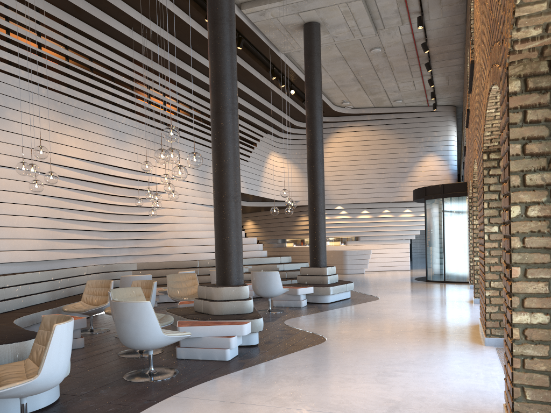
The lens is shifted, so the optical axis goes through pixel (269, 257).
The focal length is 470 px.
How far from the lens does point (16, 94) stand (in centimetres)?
731

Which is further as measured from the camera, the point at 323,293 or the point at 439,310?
the point at 323,293

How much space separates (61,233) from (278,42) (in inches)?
264

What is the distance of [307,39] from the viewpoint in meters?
10.3

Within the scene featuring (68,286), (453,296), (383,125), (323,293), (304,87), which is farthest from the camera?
(383,125)

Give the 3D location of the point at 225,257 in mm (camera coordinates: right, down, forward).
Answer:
(-583, -6, 6254)

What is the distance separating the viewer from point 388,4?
9.83 meters

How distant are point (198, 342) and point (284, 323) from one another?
2.38 metres

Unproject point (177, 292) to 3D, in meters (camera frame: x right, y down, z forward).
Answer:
(-1.65, 0.61, 8.44)

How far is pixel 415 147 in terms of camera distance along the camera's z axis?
17629 mm

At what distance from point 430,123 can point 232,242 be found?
45.3 ft

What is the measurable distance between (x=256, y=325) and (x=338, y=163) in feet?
44.0

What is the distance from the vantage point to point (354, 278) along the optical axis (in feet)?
52.7

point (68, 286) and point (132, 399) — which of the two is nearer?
point (132, 399)

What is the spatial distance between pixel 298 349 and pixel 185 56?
8071 millimetres

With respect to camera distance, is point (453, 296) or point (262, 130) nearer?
point (453, 296)

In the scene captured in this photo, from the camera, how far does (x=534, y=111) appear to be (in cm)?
268

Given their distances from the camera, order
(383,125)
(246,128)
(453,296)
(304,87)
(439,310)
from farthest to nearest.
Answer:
(383,125), (246,128), (304,87), (453,296), (439,310)

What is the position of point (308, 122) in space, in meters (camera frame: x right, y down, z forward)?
(0.83, -2.94, 10.35)

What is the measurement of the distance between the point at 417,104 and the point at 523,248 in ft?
52.4

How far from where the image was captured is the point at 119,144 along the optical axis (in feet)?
31.2

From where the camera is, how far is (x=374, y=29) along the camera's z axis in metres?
10.8

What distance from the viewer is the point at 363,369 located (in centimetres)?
460
